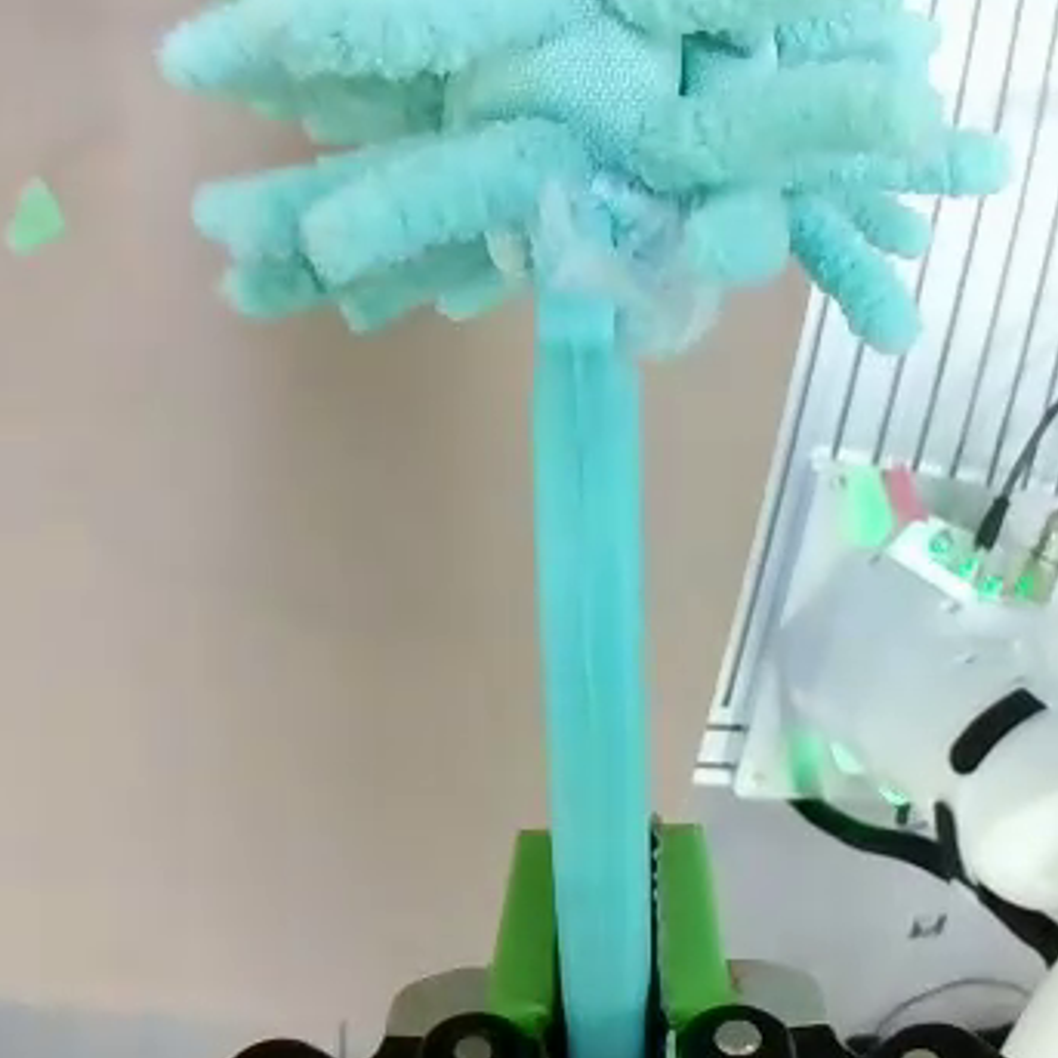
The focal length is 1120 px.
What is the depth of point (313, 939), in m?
0.575
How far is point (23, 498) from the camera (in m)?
0.453
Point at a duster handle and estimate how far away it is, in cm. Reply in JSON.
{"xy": [599, 748], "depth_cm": 10.8}
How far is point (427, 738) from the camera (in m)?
0.539
